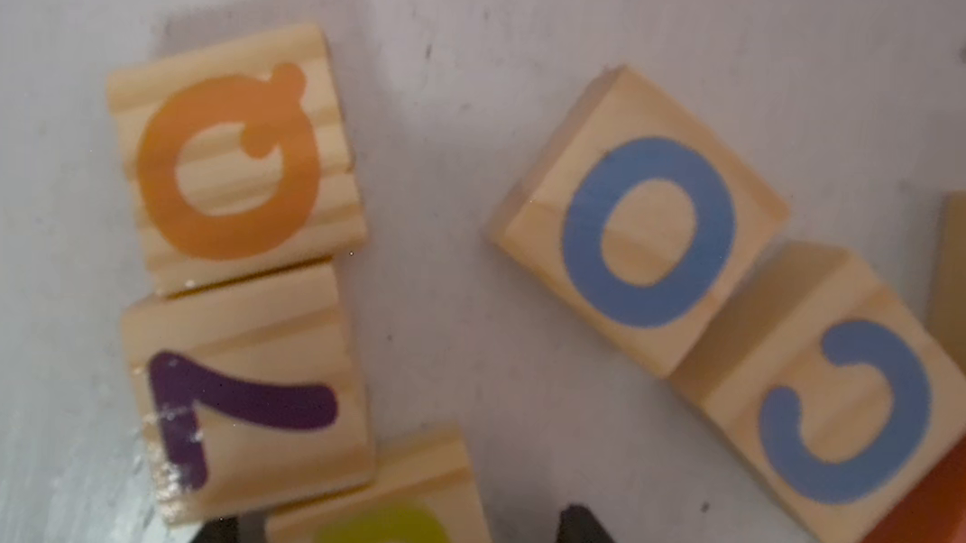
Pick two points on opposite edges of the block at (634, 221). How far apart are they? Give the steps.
Real size ≈ 3.0 cm
Edge pixels: (569, 304), (708, 130)
Size in the image = √((708 - 569)² + (304 - 130)²) = 223 px
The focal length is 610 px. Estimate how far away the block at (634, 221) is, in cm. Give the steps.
Distance = focal length · real size / size in the image = 610 · 3.0 / 223 = 8.2 cm
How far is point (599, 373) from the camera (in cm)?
10.1
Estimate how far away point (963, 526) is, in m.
0.09
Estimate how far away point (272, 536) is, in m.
0.09
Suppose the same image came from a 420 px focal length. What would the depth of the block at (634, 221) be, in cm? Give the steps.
Distance = focal length · real size / size in the image = 420 · 3.0 / 223 = 5.7 cm
